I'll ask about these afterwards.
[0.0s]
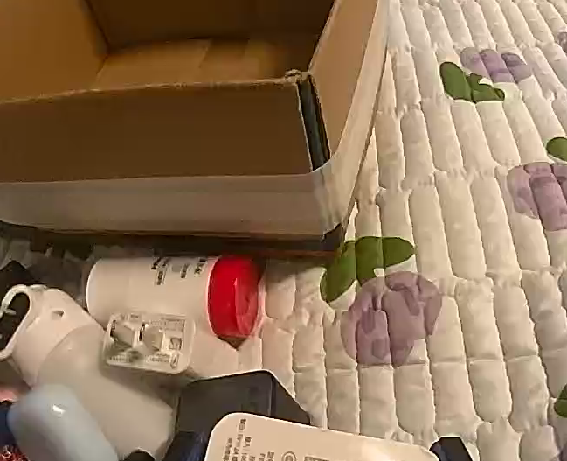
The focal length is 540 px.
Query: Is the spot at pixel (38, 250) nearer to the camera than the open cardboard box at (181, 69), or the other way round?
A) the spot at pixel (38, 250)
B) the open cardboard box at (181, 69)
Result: A
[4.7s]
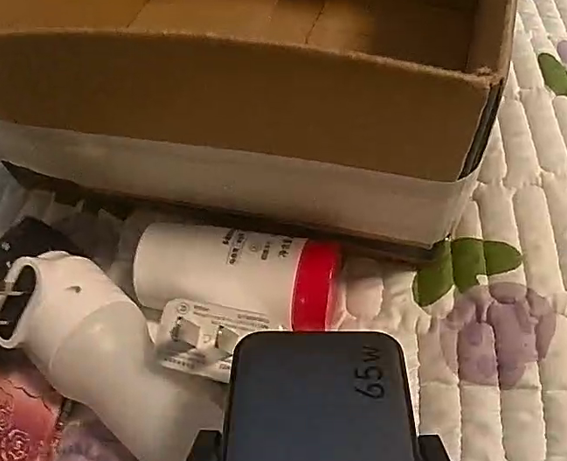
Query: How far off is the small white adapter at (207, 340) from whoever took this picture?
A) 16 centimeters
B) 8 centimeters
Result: A
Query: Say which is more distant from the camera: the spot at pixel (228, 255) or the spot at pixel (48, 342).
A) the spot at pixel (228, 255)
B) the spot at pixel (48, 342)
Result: A
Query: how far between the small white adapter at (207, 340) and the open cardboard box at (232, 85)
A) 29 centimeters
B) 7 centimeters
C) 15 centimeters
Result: B
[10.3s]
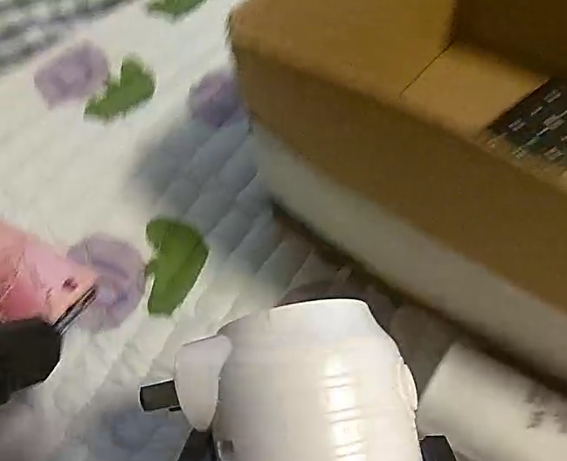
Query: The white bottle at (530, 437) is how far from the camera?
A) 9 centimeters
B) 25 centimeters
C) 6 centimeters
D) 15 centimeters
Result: D
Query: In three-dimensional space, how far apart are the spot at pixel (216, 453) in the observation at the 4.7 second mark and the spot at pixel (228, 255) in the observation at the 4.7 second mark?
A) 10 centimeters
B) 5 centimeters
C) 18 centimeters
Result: A
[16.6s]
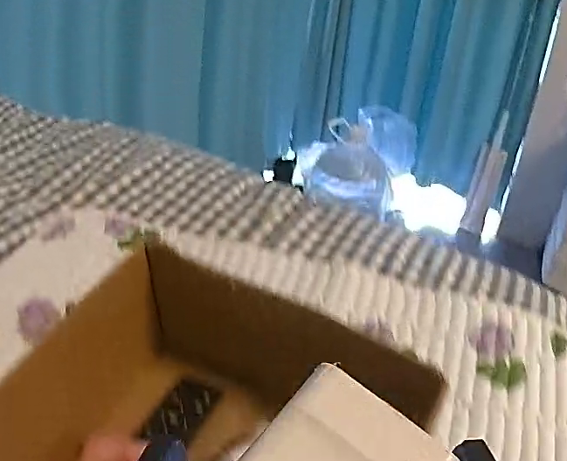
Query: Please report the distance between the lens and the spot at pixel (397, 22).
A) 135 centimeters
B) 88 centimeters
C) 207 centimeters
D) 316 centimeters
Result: C
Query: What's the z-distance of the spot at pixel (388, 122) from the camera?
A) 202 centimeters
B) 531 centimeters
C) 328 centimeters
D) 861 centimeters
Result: A
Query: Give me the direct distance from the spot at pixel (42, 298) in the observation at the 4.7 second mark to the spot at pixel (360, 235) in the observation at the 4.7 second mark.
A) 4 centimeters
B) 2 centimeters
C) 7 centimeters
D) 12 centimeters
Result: D
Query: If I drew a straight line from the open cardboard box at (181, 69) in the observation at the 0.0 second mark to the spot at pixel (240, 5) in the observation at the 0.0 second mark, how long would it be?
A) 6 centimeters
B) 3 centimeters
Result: A
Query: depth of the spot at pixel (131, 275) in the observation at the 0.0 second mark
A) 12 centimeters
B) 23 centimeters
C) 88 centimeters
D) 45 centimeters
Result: B
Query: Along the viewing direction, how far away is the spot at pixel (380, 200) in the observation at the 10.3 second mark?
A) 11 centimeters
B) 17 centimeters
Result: B
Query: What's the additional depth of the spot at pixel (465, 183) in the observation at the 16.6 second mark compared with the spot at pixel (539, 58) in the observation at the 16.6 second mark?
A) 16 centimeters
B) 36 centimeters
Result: B
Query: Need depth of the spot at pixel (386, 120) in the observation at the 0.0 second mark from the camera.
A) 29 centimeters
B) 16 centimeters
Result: A
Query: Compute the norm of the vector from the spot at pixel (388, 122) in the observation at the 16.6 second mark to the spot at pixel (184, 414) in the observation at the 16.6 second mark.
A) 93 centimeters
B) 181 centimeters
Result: B
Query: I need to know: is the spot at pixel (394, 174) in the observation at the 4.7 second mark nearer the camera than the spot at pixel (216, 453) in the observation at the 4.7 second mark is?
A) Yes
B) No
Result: B
